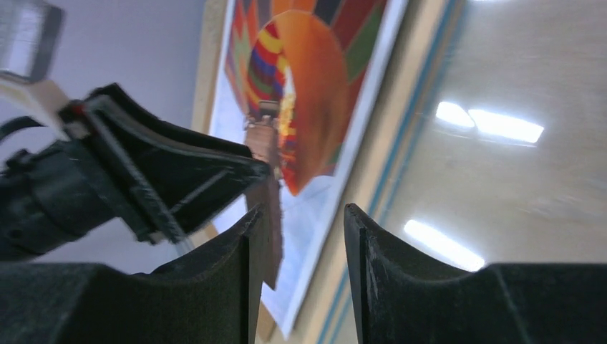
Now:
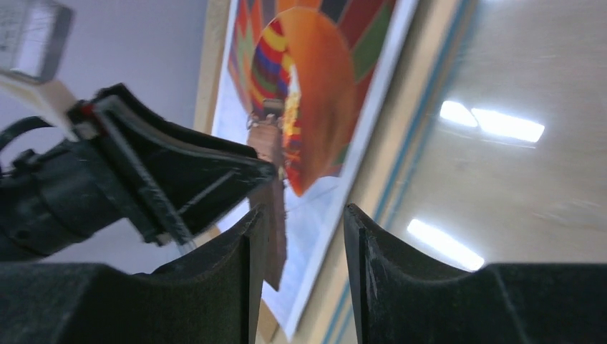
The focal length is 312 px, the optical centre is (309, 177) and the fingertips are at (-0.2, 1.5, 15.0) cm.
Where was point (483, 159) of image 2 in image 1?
[471, 157]
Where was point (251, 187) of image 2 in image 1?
[245, 186]
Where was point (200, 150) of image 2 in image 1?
[192, 149]
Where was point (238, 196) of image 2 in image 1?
[231, 195]
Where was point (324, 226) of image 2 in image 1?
[319, 224]
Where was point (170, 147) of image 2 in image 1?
[161, 146]
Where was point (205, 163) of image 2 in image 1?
[197, 162]
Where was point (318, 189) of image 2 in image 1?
[313, 188]
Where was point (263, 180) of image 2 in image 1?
[256, 179]
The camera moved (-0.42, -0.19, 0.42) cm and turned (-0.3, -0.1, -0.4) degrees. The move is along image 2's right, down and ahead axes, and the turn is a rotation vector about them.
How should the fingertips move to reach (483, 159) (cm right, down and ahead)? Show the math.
In image 1: (471, 157)
Lens distortion: small
With the camera's turn undone = (471, 157) rotated by (0.3, 0.1, 0.4) degrees = (472, 156)
Disparity in x = 472 - 483 = -11 px
Pixels from centre = 472 - 309 = 163 px
Depth = (focal length · move right - pixels from centre · move ahead) / disparity = (312 · (-0.42) - 163 · 0.42) / (-11) = (-131.04 - 68.46) / (-11) = -199.5 / (-11) = 18.1 cm
Right of the camera ≈ 10.2 cm
Down from the camera ≈ -1.0 cm
From the fingertips = (right, down, depth) - fingertips = (10.2, -1.0, 18.1) - (-0.2, 1.5, 15.0) = (10.4, -2.5, 3.1) cm
Between the fingers? no
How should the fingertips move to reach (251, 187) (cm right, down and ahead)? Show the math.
In image 1: (245, 186)
Lens distortion: small
With the camera's turn undone = (245, 186) rotated by (0.3, 0.1, 0.4) degrees = (246, 184)
Disparity in x = 246 - 251 = -5 px, too small to triangulate
Depth ≈ 23.9 cm
Right of the camera = (x - centre x) · depth / focal length = (251 - 309) · 23.9 / 312 = -4.4 cm
Down from the camera = (y - centre y) · depth / focal length = (187 - 177) · 23.9 / 312 = 0.8 cm
From the fingertips = (right, down, depth) - fingertips = (-4.4, 0.8, 23.9) - (-0.2, 1.5, 15.0) = (-4.2, -0.7, 8.9) cm
Between the fingers? no
